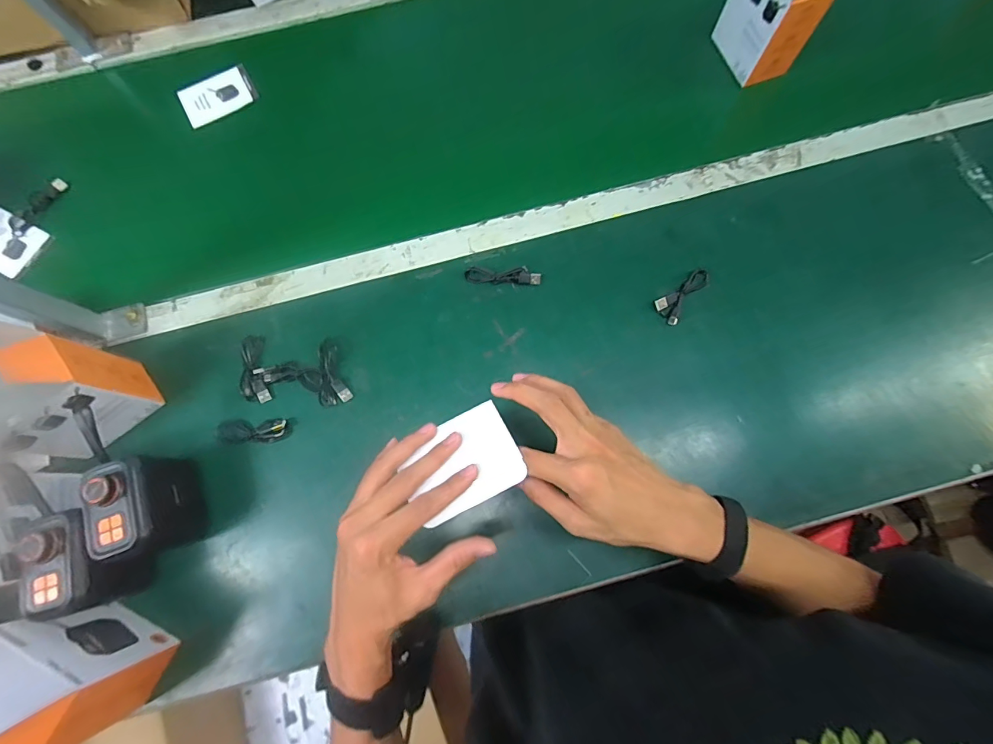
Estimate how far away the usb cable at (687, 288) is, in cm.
52.1
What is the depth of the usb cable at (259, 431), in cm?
48.8
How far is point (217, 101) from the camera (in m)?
0.623
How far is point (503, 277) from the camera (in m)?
0.527
